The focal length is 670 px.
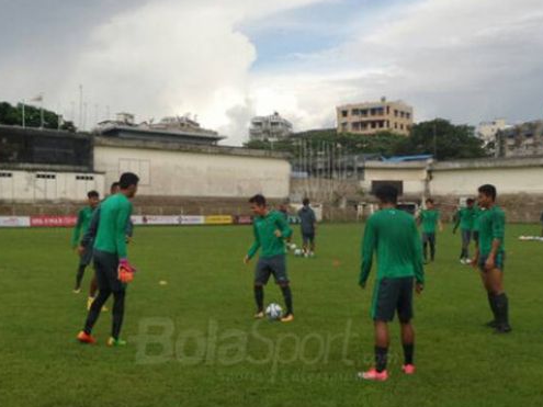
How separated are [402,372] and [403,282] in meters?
1.00

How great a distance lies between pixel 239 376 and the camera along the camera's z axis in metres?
6.94

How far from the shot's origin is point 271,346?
8.39 metres

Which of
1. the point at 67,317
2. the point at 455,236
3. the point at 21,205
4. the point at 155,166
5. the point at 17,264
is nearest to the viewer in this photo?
the point at 67,317

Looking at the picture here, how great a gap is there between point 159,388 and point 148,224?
143 ft

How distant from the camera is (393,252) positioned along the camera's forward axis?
706cm

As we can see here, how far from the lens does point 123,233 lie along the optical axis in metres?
8.31

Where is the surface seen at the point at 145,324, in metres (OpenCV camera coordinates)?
(-1.85, 1.77, 9.77)

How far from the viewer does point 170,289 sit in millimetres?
13555

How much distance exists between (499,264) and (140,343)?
17.1 feet

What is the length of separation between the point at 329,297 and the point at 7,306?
5.71 m

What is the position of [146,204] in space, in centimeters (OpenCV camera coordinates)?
(-1082, 10, 5744)

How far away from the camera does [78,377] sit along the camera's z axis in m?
6.79

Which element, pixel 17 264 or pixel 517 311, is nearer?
pixel 517 311

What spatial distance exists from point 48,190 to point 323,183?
3202 centimetres

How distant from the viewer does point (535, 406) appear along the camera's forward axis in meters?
6.12

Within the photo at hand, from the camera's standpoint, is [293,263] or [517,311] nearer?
[517,311]

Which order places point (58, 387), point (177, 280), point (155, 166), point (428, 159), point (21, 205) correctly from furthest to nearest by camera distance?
point (428, 159) > point (155, 166) > point (21, 205) > point (177, 280) > point (58, 387)

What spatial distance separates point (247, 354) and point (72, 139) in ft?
160

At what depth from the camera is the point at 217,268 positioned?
17.8 metres

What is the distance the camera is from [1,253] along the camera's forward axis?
853 inches

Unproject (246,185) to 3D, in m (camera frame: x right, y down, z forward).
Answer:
(-2.57, -1.78, 67.63)
